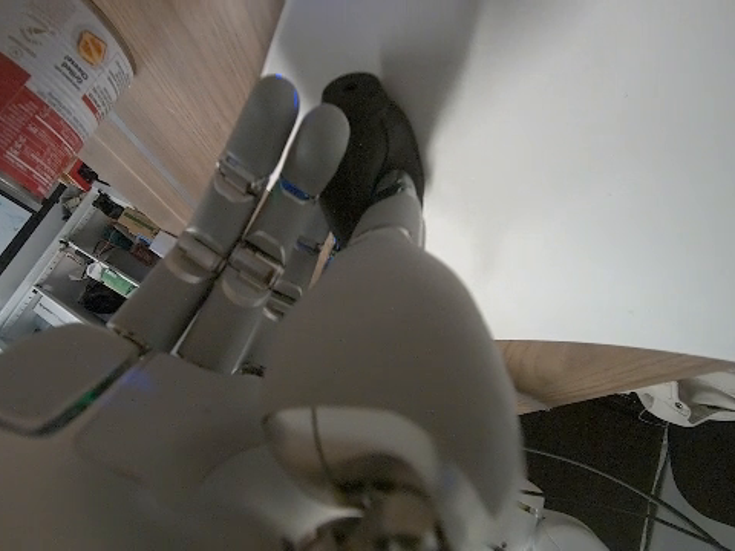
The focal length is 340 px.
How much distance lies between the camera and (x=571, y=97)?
111mm

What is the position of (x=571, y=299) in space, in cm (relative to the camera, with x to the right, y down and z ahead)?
(9.9, 1.1, 18.7)

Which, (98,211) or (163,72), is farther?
(98,211)

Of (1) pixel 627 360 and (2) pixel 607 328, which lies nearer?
(2) pixel 607 328

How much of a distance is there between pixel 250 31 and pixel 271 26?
0.01 meters

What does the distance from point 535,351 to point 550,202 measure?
0.19m

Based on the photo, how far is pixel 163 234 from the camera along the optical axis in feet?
2.15

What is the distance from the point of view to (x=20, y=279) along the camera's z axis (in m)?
1.61

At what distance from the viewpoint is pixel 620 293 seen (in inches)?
6.70

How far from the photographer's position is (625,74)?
0.331 feet

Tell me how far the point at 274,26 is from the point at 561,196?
0.418 feet

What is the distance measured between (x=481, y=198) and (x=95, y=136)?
16.94 inches

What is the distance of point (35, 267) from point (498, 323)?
240.1 centimetres

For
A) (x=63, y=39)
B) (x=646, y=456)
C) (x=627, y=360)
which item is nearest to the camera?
(x=63, y=39)

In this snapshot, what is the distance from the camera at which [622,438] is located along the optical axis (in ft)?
5.51

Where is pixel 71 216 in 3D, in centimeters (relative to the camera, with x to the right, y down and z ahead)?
(-170.2, -31.6, 171.6)

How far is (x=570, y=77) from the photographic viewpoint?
4.19 inches

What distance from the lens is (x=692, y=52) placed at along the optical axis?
9.2 centimetres

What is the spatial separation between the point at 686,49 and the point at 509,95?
1.50 inches

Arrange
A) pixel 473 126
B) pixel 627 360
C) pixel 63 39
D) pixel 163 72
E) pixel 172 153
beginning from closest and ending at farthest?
pixel 473 126 < pixel 63 39 < pixel 163 72 < pixel 627 360 < pixel 172 153

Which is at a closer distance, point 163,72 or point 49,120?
point 49,120

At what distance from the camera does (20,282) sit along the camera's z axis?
1.62 meters

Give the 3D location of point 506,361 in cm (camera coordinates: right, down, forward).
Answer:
(13.4, 8.0, 36.4)
